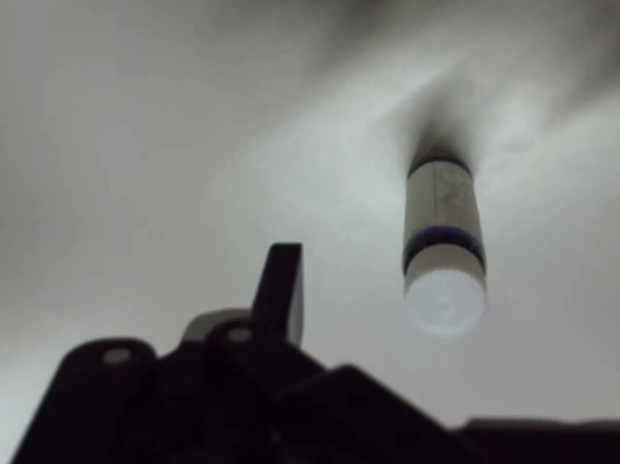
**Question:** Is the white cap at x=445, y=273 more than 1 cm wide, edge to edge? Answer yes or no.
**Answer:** Yes

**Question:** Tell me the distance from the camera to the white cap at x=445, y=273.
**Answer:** Around 17.7 cm

